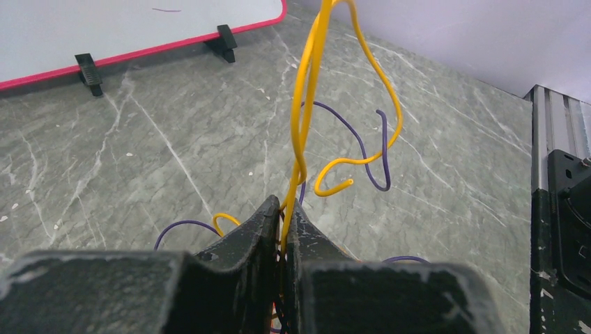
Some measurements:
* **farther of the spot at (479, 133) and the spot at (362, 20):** the spot at (362, 20)
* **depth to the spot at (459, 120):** 39 cm
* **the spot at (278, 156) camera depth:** 29 cm
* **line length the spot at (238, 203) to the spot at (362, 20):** 48 cm
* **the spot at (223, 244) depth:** 9 cm
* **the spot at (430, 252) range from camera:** 25 cm
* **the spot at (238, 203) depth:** 25 cm
